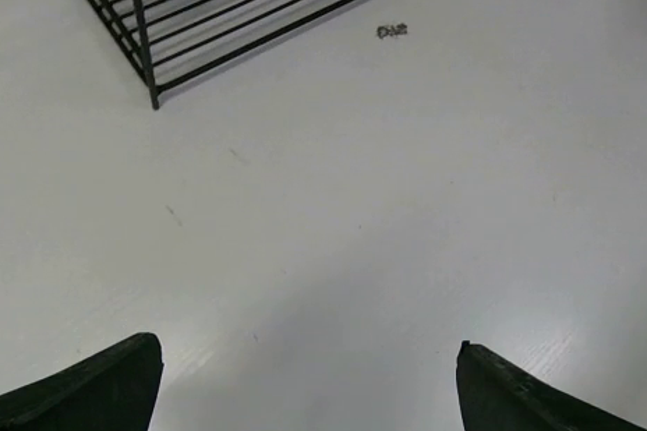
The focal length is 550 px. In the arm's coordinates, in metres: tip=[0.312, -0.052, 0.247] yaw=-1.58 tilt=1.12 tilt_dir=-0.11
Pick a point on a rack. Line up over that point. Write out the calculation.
Rack: at (183, 11)
Spot straight below the gripper: (250, 391)
Offset right in the image ≈ -0.065 m
Offset up in the image ≈ 0.279 m
Image right, in the arm's axes = (cos(yaw), sin(yaw)) = (cos(-1.58), sin(-1.58)) = (-0.009, -1.000)
Image up, in the arm's axes = (-sin(yaw), cos(yaw)) = (1.000, -0.009)
Move = offset right × image right + offset up × image up = -0.065 × (-0.009, -1.000) + 0.279 × (1.000, -0.009) = (0.280, 0.062) m
Target = tip + move = (0.312, -0.052) + (0.280, 0.062) = (0.592, 0.010) m
Length of the move = √(0.280² + 0.062²) = 0.287 m
Lined up before moving (within 0.02 m)? 0.287 ≥ 0.02, so no
